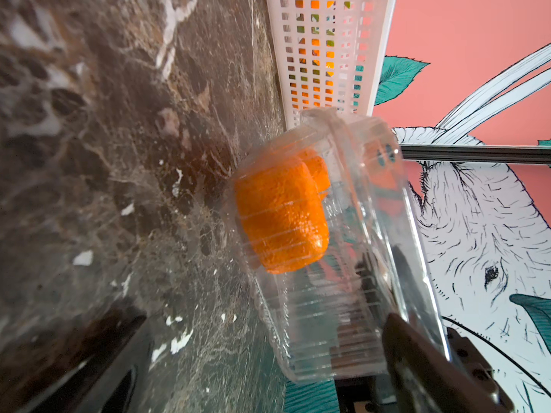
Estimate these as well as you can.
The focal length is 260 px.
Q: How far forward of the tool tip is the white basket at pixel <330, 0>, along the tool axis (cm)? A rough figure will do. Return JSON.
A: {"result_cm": 18}
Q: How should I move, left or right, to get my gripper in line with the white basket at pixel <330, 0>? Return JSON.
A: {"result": "right"}
